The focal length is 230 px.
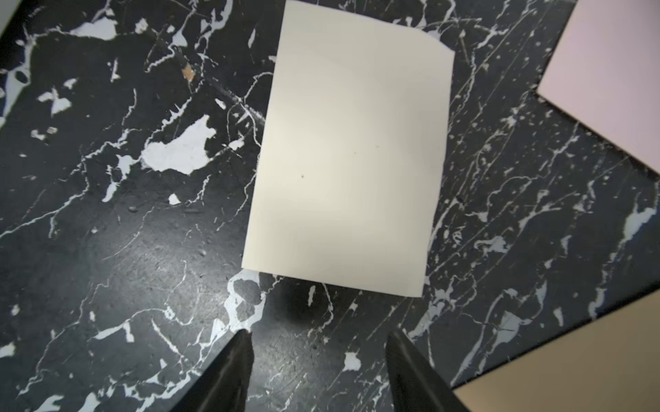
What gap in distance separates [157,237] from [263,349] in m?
0.08

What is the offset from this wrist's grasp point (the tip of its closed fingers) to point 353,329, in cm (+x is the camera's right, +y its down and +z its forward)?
(1.9, 1.5, 3.9)

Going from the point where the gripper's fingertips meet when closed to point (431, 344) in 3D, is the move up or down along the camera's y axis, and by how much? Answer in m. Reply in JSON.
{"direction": "down", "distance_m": 0.025}

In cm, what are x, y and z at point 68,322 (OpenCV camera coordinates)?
(-13.1, 5.6, 12.0)

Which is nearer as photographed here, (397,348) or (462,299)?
(397,348)

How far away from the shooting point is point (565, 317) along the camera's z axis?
0.482 ft

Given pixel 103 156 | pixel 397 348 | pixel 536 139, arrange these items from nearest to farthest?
pixel 397 348 → pixel 103 156 → pixel 536 139

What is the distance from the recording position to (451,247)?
0.14 m

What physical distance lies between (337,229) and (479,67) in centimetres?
13.0

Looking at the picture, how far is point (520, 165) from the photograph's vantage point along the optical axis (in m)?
0.15

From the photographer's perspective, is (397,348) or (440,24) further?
(440,24)

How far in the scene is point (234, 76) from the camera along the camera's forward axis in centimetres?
13.0

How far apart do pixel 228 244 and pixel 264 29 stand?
0.381ft

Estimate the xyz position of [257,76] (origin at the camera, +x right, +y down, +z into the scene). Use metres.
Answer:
(-0.035, -0.070, 0.131)

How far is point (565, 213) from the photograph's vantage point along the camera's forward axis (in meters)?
0.15

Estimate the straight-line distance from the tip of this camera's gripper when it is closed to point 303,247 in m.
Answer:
0.05

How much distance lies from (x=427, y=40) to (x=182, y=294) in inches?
7.81

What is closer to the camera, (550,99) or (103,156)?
(103,156)

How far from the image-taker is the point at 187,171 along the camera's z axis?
0.13 meters

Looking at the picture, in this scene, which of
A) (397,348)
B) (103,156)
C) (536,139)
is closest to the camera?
(397,348)

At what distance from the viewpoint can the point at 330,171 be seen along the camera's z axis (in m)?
0.13

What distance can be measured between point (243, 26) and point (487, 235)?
0.18 m

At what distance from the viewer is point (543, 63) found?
0.486 feet

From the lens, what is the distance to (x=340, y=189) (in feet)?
0.44

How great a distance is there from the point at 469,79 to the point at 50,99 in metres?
0.24

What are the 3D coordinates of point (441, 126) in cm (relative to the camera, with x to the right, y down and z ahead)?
(7.4, -4.7, 14.1)

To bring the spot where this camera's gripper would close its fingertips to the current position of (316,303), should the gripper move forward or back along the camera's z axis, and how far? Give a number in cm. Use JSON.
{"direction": "forward", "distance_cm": 3.7}
